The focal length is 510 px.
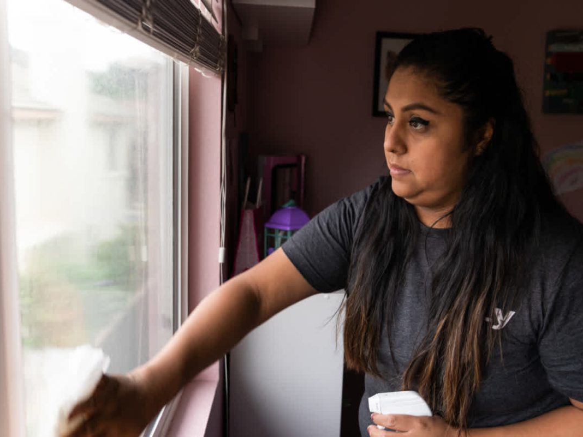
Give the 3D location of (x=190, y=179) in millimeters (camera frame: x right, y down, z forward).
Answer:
(-330, -126, 1652)

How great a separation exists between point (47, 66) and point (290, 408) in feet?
4.91

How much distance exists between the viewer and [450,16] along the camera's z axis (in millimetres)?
2596

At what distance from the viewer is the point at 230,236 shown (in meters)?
1.94

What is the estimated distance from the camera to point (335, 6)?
8.44 ft

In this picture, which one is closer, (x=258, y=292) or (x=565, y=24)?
(x=258, y=292)

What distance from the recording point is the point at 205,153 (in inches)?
64.5

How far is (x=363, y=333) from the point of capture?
1091mm

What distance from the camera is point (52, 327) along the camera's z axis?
796mm

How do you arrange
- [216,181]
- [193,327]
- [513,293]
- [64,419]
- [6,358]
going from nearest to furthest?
1. [64,419]
2. [6,358]
3. [193,327]
4. [513,293]
5. [216,181]

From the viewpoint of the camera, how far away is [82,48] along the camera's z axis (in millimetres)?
867

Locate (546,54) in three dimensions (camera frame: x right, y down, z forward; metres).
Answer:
(1.33, -0.86, 2.62)

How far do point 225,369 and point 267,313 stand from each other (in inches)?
36.9

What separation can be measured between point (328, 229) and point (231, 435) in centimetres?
117

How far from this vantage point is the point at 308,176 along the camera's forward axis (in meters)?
2.73

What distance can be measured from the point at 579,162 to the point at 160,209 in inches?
92.2

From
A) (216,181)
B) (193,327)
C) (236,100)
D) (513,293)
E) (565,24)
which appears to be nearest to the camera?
(193,327)

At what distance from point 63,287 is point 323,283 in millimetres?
507

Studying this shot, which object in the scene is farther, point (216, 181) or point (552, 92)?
point (552, 92)

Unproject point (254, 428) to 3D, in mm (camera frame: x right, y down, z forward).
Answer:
(-140, 787, 1894)

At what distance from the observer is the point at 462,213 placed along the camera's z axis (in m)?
1.00

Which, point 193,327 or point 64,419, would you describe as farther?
point 193,327

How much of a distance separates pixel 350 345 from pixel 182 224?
76cm
